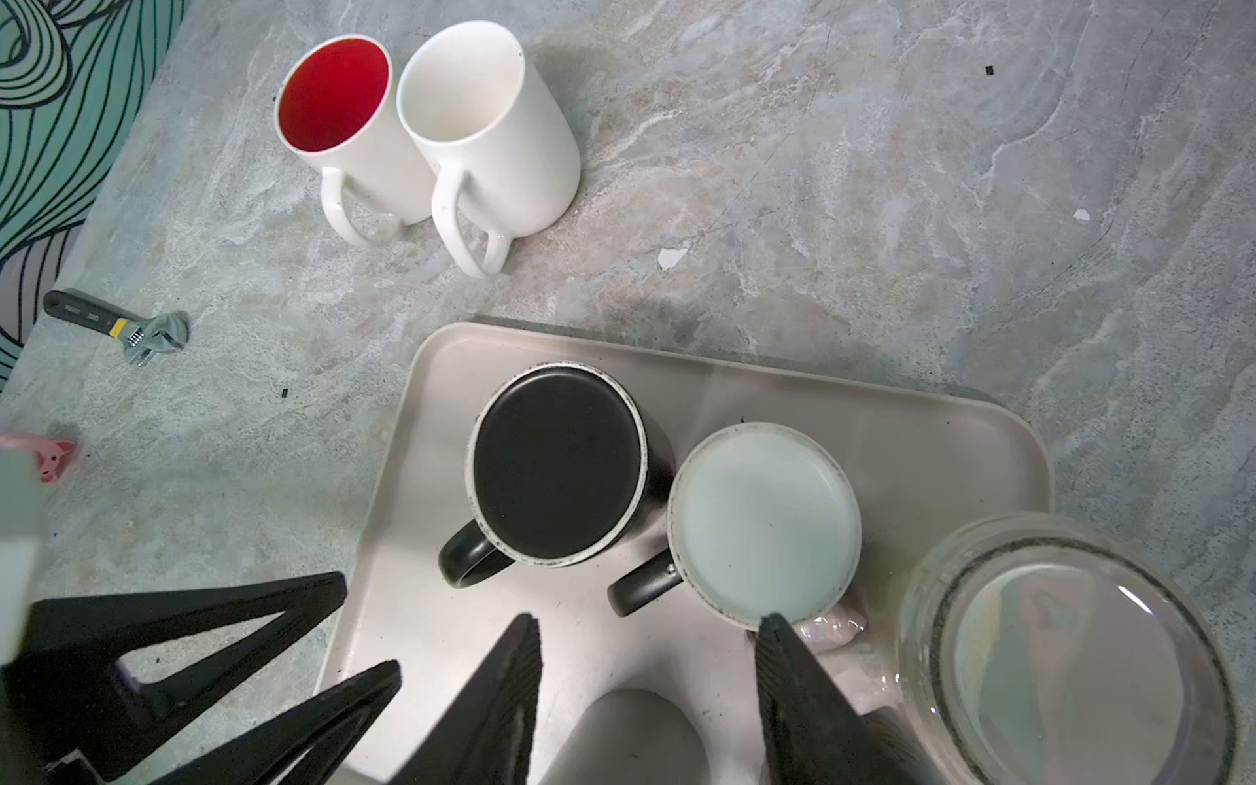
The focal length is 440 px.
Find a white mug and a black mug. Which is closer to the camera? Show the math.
White mug: at (477, 86), depth ≈ 29.0 cm
Black mug: at (569, 456), depth ≈ 18.2 cm
Comparison: 18.2 < 29.0
Closer: black mug
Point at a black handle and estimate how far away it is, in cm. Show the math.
Pixel: (473, 560)
Opposite edges: (450, 539), (486, 578)
Size in the image = sqrt((486 - 450)^2 + (578 - 539)^2) = 53 px
Real size ≈ 2.4 cm
Distance = focal length * real size / size in the image = 440 * 2.4 / 53 = 19.9 cm
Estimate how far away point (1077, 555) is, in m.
0.13
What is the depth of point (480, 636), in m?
0.27
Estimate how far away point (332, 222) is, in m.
0.28
